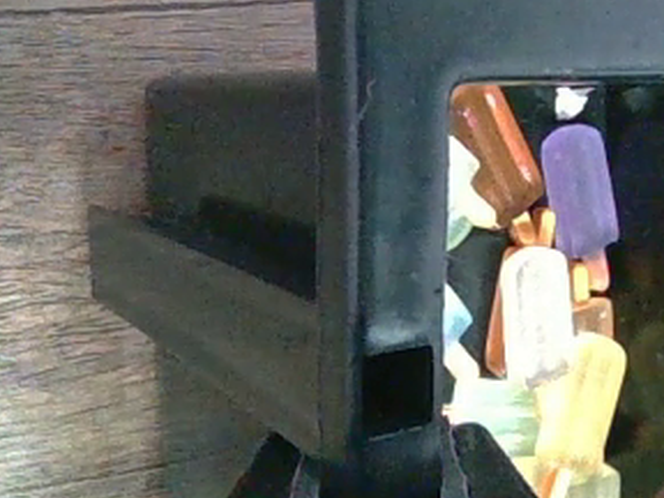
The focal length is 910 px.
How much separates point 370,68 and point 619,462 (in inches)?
5.82

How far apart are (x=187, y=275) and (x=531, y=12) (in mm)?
54

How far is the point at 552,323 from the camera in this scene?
17.4 centimetres

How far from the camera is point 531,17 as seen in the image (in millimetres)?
80

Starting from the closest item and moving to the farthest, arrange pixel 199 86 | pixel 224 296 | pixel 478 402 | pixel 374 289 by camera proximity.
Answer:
pixel 374 289 → pixel 224 296 → pixel 199 86 → pixel 478 402

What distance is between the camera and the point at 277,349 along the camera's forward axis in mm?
92

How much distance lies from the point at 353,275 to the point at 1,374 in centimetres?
8.3

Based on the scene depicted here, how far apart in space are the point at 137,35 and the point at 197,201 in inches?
1.23

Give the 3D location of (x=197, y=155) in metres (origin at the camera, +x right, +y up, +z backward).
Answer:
(-0.019, 0.013, -0.126)

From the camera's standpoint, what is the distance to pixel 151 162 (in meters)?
0.141

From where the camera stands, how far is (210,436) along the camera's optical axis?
0.157 metres

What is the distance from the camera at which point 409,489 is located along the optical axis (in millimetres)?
82

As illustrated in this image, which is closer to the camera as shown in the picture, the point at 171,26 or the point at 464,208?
the point at 171,26

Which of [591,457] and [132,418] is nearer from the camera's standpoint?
[132,418]

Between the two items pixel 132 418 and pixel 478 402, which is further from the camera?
pixel 478 402

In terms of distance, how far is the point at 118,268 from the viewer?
13.2 cm

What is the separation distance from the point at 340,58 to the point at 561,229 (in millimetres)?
112

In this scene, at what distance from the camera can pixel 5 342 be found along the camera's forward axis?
0.137 m

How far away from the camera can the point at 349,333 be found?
7.6 centimetres

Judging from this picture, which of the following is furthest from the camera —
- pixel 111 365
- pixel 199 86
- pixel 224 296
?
pixel 111 365

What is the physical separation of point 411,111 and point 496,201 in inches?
3.69

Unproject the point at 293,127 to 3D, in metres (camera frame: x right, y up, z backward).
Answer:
(-0.004, 0.013, -0.099)

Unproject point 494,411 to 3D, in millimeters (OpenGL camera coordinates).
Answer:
(31, -30, -173)
